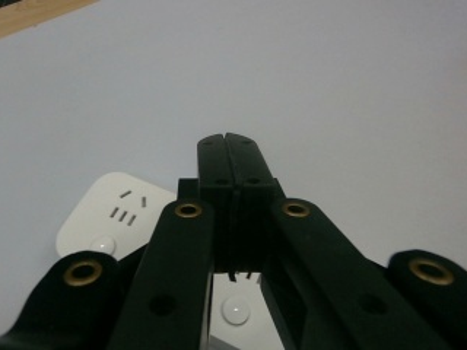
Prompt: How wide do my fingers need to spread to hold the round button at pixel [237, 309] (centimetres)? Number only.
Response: 1.5

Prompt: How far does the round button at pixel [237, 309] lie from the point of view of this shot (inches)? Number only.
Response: 6.7

